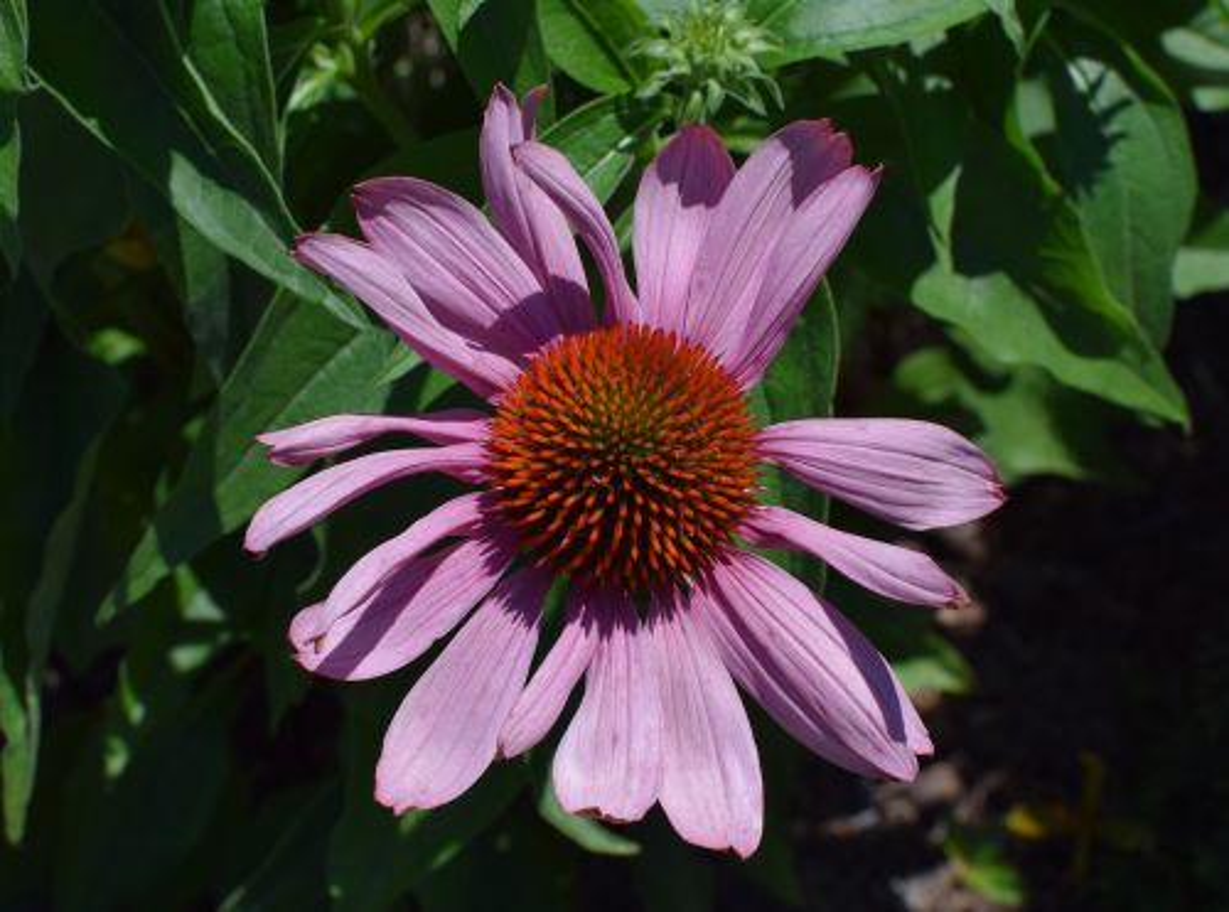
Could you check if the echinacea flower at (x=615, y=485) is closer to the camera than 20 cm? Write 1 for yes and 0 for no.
0
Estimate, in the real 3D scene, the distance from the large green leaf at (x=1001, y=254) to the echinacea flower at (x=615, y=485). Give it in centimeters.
~7.7 cm
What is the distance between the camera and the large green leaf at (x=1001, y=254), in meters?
~0.342 m
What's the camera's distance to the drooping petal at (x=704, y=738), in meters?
~0.289 m
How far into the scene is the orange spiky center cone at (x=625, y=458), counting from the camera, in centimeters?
~29.7 cm
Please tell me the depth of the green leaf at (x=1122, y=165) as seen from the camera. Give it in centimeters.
~34.7 cm
